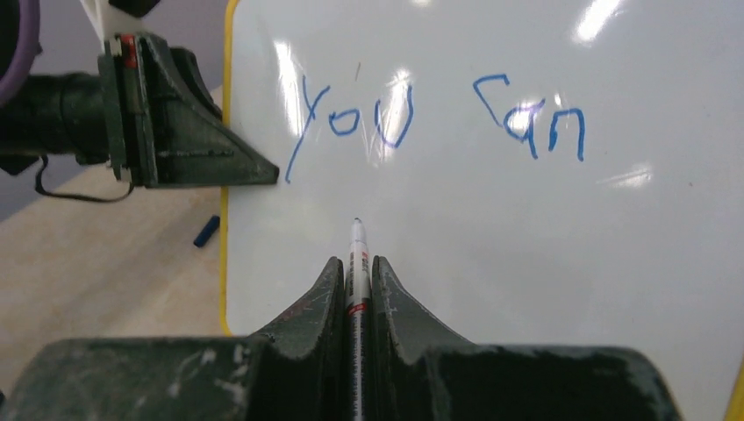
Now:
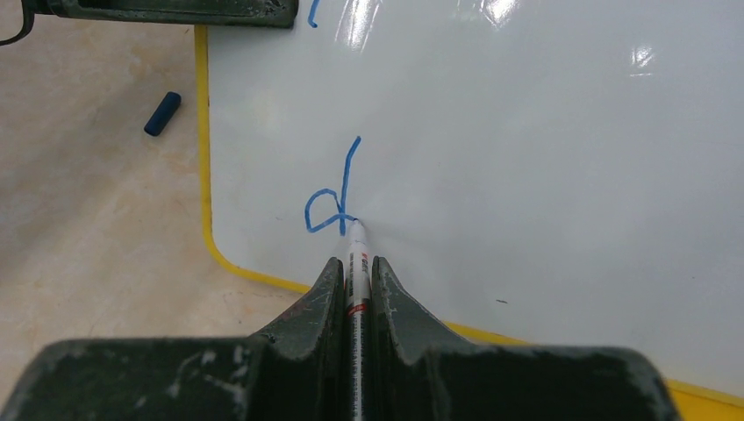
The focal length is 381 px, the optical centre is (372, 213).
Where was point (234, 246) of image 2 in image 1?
[242, 325]
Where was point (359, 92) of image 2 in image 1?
[318, 218]
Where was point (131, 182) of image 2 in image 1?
[179, 282]
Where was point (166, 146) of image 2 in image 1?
[206, 254]
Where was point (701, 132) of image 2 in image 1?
[532, 235]
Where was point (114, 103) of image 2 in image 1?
[175, 225]
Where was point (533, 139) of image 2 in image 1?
[428, 244]
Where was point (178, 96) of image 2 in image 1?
[218, 218]
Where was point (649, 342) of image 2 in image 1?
hidden
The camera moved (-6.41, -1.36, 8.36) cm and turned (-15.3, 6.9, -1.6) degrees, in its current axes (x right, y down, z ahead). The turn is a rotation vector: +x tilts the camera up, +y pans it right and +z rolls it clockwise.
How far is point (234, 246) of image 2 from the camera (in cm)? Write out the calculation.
Match in image 1: (242, 325)
Lens distortion: small
With the camera's turn undone = (242, 325) rotated by (15.3, -6.9, 1.6) degrees = (193, 219)
Parallax in x = 193 - 234 = -41 px
Pixels from centre = 193 - 372 = -179 px
Depth = (focal length × move right - pixels from centre × move ahead) / parallax = (381 × (-6.41) - (-179) × 8.36) / (-41) = (-2442.21 - (-1496.44)) / (-41) = -945.77 / (-41) = 23.1 cm
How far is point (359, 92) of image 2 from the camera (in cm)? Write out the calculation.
Match in image 1: (318, 218)
Lens distortion: small
With the camera's turn undone = (318, 218) rotated by (15.3, -6.9, 1.6) degrees = (269, 110)
Parallax in x = 269 - 359 = -90 px
Pixels from centre = 269 - 372 = -103 px
Depth = (focal length × move right - pixels from centre × move ahead) / parallax = (381 × (-6.41) - (-103) × 8.36) / (-90) = (-2442.21 - (-861.08)) / (-90) = -1581.13 / (-90) = 17.6 cm
